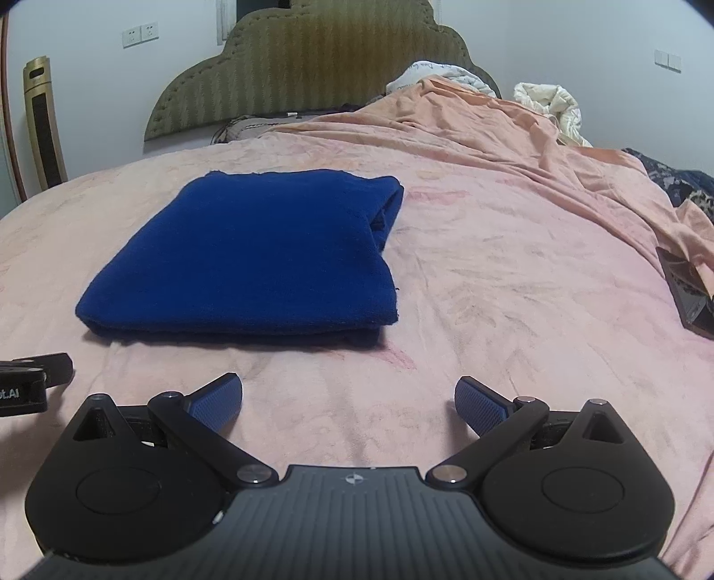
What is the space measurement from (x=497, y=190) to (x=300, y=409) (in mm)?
354

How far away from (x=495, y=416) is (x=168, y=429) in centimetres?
9.3

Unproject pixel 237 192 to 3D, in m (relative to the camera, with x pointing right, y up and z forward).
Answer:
(-0.107, 0.098, 0.284)

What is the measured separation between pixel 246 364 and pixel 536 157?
61.4 centimetres

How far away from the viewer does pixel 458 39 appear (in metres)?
1.455

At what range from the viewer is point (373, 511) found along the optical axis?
0.157 feet

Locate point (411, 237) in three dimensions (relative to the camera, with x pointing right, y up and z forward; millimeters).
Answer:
(50, 53, 281)

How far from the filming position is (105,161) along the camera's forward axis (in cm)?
111.7

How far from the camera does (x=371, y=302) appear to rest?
0.174m

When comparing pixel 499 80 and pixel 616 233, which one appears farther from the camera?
pixel 499 80

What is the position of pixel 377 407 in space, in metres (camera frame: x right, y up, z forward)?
(0.011, -0.051, 0.148)

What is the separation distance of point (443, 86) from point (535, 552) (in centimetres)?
89.6

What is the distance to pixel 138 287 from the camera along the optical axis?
7.19 inches

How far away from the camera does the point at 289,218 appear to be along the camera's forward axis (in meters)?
0.243

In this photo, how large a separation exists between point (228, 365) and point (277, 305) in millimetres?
42

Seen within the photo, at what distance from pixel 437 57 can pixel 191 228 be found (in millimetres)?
1912

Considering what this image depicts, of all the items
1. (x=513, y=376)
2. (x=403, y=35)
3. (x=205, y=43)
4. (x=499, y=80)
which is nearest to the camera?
(x=513, y=376)

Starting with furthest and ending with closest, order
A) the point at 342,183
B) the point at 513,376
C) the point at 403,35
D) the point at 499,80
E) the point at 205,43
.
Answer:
the point at 499,80, the point at 403,35, the point at 205,43, the point at 342,183, the point at 513,376

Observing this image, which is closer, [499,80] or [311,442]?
[311,442]

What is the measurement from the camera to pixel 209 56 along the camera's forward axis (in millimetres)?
1085

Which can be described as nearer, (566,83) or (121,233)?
(121,233)

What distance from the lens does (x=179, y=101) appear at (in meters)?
1.120

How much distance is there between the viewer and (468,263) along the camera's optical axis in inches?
9.70
